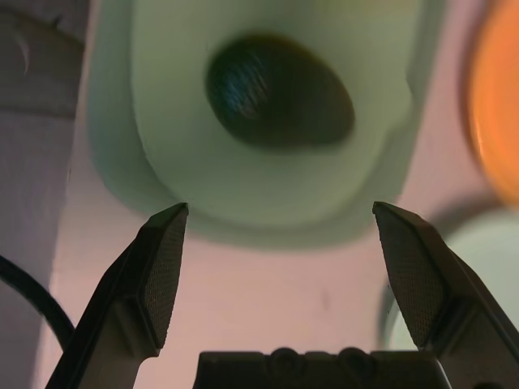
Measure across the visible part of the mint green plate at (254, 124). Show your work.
True size ≈ 21.5 cm
Edges: (87, 124), (418, 124)
Size in the image = 418 - 87 = 331 px
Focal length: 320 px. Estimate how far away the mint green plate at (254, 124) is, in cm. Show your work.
Distance = focal length * true size / size in the image = 320 * 21.5 / 331 = 20.8 cm
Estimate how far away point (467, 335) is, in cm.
7.6
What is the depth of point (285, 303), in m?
0.224
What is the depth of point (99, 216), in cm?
19.3
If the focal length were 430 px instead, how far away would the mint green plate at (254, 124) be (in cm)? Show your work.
Distance = focal length * true size / size in the image = 430 * 21.5 / 331 = 27.9 cm
